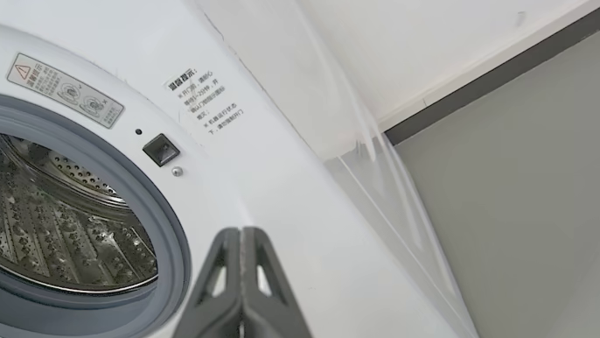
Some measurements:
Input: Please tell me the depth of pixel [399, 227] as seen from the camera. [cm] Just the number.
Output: 47.2
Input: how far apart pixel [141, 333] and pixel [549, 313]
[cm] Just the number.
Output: 50.5
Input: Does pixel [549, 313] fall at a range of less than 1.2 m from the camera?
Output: yes
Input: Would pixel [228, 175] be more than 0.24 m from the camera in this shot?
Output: yes
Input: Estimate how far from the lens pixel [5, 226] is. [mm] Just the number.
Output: 659
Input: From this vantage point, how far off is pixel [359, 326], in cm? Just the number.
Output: 43.0
